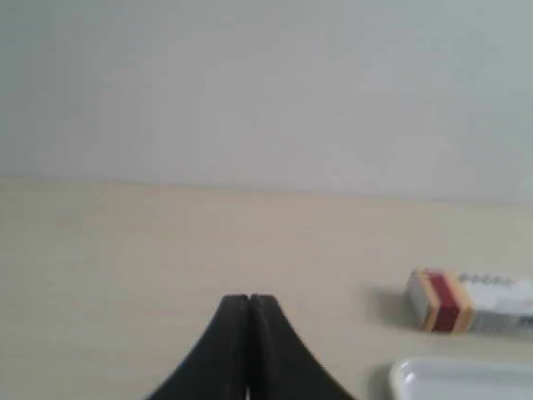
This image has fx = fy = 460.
- remaining gripper advance to the tray seen at (420, 386) (centimeters): 20.7
- gripper-frame in-plane gripper move to the tray seen at (420, 386) (centimeters; count right and down as positive): [+14.0, +20.3]
- lateral correction for the medicine box seen at (478, 301): right
